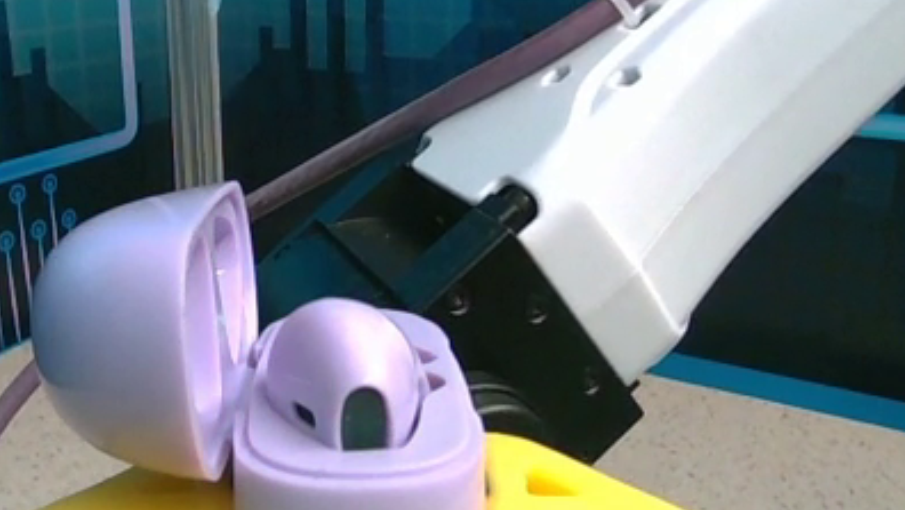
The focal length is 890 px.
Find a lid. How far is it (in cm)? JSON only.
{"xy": [145, 316], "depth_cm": 6.7}
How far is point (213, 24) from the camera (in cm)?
93.3
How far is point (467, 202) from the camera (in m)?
0.183
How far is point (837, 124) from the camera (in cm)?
19.6
